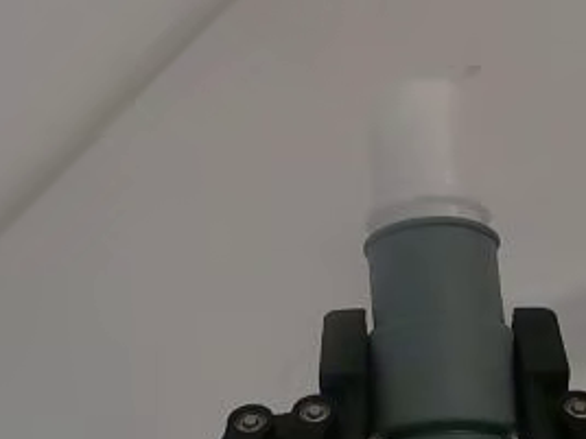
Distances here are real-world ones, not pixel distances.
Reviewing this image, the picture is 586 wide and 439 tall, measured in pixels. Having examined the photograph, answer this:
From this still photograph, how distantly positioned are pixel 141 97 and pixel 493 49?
161 millimetres

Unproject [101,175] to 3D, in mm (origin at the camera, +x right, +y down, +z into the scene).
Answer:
(-79, -18, 378)

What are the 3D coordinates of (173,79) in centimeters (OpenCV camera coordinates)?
(-5.2, -6.3, 39.9)

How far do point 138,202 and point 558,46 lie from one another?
177mm

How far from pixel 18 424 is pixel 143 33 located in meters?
0.180

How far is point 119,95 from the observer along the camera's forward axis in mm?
405

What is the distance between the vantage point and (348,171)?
326 mm

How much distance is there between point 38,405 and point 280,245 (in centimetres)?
10.2

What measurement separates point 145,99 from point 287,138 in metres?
0.084

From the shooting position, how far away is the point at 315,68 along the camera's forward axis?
0.365 metres

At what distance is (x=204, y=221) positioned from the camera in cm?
34.0

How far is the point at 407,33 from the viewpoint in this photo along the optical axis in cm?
35.6

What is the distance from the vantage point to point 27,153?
385 mm

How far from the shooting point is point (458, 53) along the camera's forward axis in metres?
0.339

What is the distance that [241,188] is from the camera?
0.343m

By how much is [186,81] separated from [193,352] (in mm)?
140

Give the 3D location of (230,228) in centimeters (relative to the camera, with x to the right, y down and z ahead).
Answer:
(-2.3, 0.3, 33.2)

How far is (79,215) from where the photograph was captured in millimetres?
368
